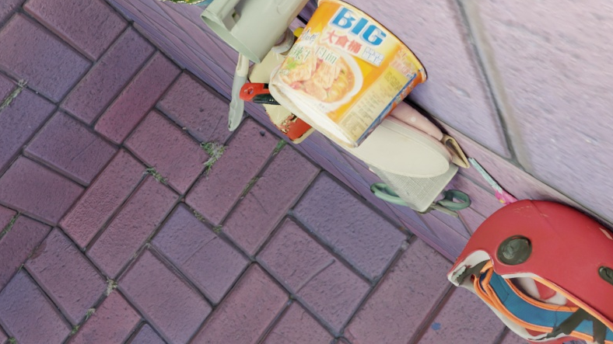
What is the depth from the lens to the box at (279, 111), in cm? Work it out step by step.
Edge pixels: (257, 63), (309, 135)
Actual span parallel to the image plane ≈ 14.8 cm
Span in pixels = √((309 − 257)² + (135 − 63)²) = 89 px
Focal length ≈ 710 px
Depth = focal length × actual span / span in pixels = 710 × 14.8 / 89 = 118.1 cm
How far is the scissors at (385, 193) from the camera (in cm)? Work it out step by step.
Edge pixels: (371, 192), (471, 201)
Actual span parallel to the image plane ≈ 17.1 cm
Span in pixels = √((471 − 371)² + (201 − 192)²) = 100 px
Depth = focal length × actual span / span in pixels = 710 × 17.1 / 100 = 121.4 cm
